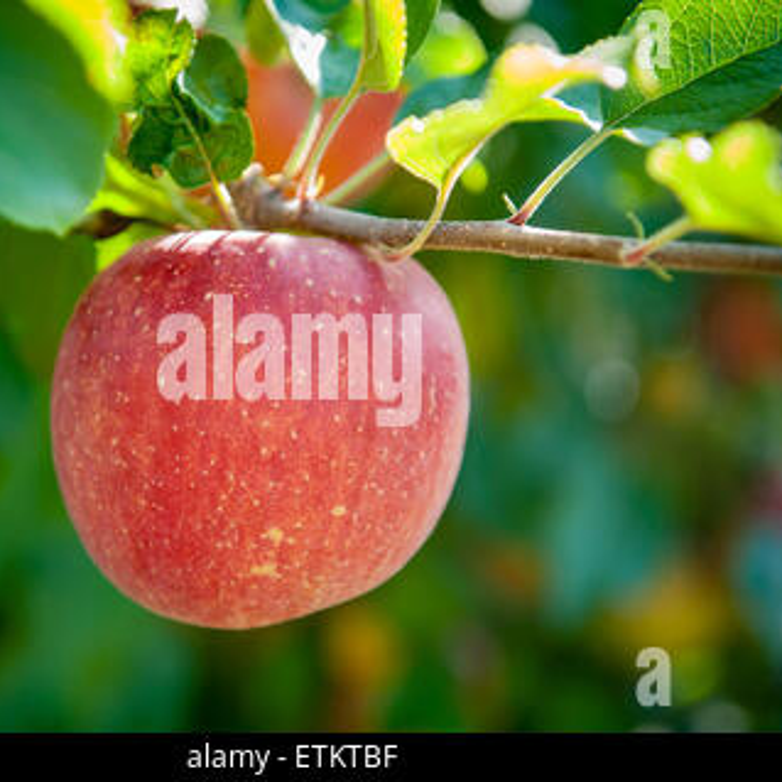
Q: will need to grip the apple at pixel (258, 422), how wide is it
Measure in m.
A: Just about 0.075m.
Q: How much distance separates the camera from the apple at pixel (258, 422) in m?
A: About 0.337m from the camera.
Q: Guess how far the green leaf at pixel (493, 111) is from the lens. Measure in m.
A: Somewhere near 0.310m.
